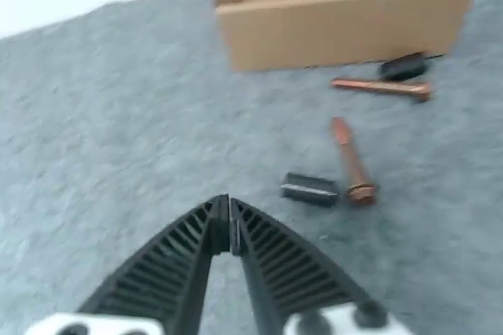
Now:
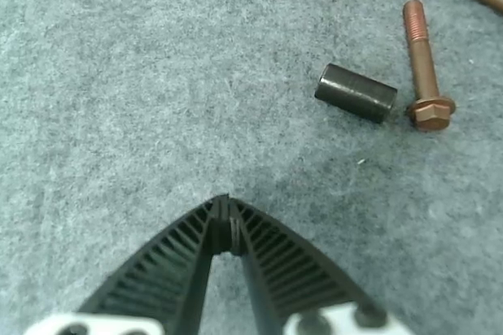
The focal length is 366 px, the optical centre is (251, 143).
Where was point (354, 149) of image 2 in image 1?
[318, 228]
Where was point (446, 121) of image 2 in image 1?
[374, 198]
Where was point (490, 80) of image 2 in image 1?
[400, 161]
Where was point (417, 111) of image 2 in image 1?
[352, 194]
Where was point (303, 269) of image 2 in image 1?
on the gripper
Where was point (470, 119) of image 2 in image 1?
[390, 193]
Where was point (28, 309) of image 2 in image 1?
out of view
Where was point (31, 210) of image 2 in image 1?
hidden
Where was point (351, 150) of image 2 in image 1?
[316, 230]
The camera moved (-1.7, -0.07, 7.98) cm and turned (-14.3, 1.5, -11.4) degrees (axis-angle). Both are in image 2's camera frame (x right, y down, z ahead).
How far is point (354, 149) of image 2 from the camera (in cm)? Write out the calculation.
In image 1: (318, 228)
Lens distortion: small
With the camera's turn undone = (318, 228) rotated by (14.3, -1.5, 11.4) degrees = (298, 146)
Shift in x = 298 - 354 = -56 px
Pixels from centre = 298 - 251 = 47 px
Depth = (focal length * move right - pixels from centre * move ahead) / shift = (366 * (-1.7) - 47 * 7.98) / (-56) = (-622.2 - 375.06) / (-56) = -997.26 / (-56) = 17.8 cm
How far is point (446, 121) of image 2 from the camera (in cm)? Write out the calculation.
In image 1: (374, 198)
Lens distortion: small
With the camera's turn undone = (374, 198) rotated by (14.3, -1.5, 11.4) degrees = (358, 128)
Shift in x = 358 - 446 = -88 px
Pixels from centre = 358 - 251 = 107 px
Depth = (focal length * move right - pixels from centre * move ahead) / shift = (366 * (-1.7) - 107 * 7.98) / (-88) = (-622.2 - 853.86) / (-88) = -1476.06 / (-88) = 16.8 cm
